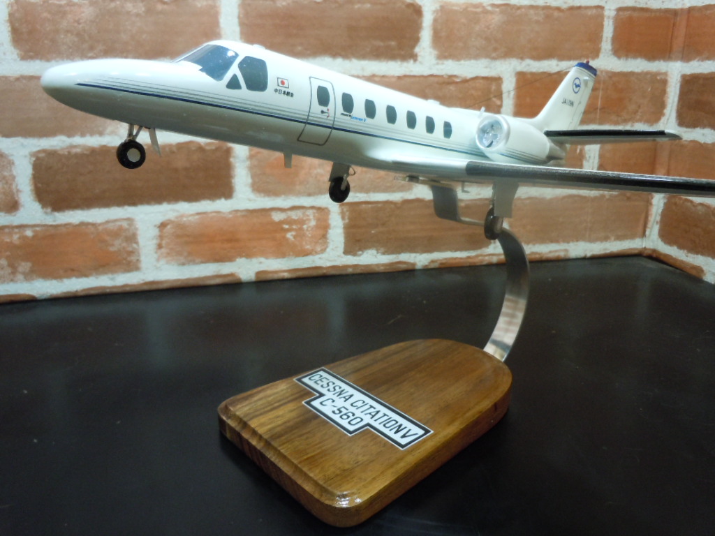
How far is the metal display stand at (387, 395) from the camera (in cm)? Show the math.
Endpoints: (245, 455), (524, 249)
Actual size: about 22.7 cm
Size in the image = sqrt((524 - 245)^2 + (455 - 249)^2) = 347 px
Focal length: about 580 px
Distance from the camera = focal length * actual size / size in the image = 580 * 22.7 / 347 = 37.9 cm
